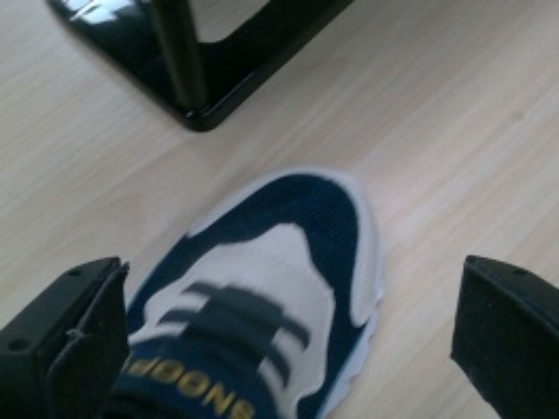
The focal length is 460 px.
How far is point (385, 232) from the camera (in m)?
0.22
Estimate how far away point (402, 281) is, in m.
0.21
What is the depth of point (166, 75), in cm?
23.8
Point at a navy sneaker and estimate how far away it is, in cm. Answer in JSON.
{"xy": [253, 305], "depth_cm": 17.8}
